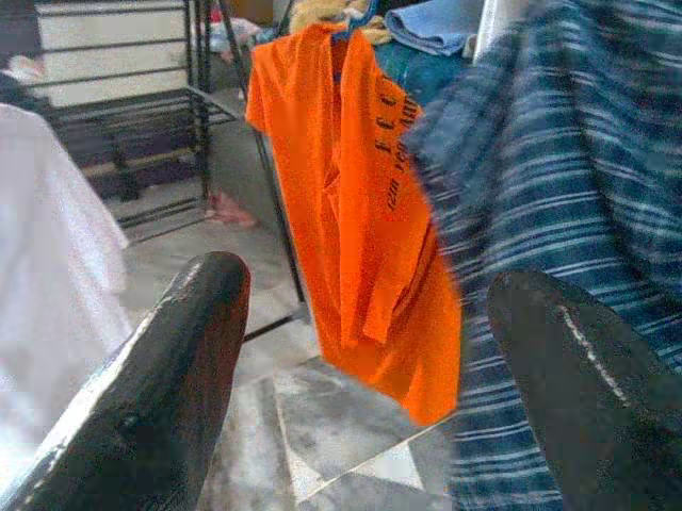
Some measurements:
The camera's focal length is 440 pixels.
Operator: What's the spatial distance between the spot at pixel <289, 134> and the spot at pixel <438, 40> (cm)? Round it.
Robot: Roughly 38 cm.
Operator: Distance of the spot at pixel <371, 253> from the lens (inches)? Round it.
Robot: Roughly 22 in.
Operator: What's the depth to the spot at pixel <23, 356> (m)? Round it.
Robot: Roughly 0.39 m.
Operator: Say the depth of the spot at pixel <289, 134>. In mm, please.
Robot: Roughly 603 mm.
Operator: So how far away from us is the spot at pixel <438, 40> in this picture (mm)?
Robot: Roughly 785 mm.
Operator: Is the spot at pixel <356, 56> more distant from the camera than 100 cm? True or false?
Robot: False.
